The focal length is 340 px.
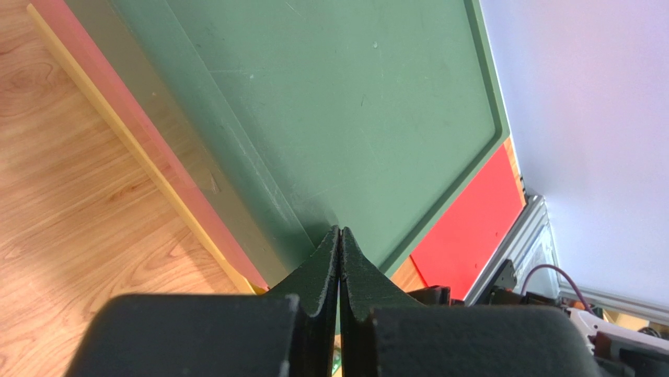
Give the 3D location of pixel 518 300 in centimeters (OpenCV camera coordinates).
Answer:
(33.2, 20.1, 62.3)

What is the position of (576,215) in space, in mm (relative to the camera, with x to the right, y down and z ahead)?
(552, 56, 781)

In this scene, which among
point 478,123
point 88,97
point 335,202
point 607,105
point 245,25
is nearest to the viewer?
point 245,25

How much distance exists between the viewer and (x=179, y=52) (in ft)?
0.40

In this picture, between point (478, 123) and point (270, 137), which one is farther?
point (478, 123)

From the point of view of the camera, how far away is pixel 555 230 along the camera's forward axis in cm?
84.3

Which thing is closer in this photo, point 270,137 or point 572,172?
point 270,137

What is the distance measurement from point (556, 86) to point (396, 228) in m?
0.63

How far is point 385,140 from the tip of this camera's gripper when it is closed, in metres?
0.06

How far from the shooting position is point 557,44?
23.38 inches

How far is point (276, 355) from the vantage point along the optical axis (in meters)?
0.03

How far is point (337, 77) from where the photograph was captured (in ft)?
0.54

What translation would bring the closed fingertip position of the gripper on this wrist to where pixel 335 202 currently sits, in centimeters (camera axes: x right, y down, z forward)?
(-0.1, -1.4, 1.4)

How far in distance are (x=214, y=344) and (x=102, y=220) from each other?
0.30 m

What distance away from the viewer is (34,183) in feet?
0.81

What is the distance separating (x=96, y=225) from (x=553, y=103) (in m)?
0.76

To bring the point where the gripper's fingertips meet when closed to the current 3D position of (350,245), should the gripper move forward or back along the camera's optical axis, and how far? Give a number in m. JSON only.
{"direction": "back", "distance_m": 0.028}

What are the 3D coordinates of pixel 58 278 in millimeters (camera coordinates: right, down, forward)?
(-217, 67, 260)

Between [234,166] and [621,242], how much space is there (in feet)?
3.03

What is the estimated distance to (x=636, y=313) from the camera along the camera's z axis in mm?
825

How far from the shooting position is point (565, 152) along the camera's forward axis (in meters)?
0.70

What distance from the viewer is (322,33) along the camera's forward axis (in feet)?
0.52

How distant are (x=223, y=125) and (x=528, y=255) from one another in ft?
2.65

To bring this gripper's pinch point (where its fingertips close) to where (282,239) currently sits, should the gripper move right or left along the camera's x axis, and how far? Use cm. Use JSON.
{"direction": "left", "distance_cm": 2.4}

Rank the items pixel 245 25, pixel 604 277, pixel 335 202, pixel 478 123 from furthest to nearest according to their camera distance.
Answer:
pixel 604 277 > pixel 478 123 > pixel 335 202 > pixel 245 25

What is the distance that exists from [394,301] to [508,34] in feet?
2.33
